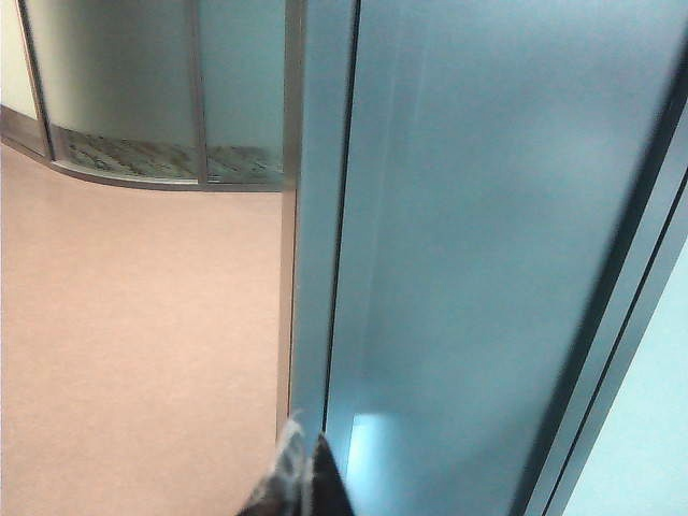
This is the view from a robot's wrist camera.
The camera's distance to the point at 447,20 comes out to 0.274 meters.
Straight-line distance, the point at 622,325 to the point at 99,16: 2.453 meters.
Of the point at 406,444 and the point at 99,16, the camera is farther from the point at 99,16.
From the viewpoint of this photo, the point at 622,325 is 0.427 meters away.
A straight line from the point at 138,151 to the point at 87,431 would be 1.639 meters long.
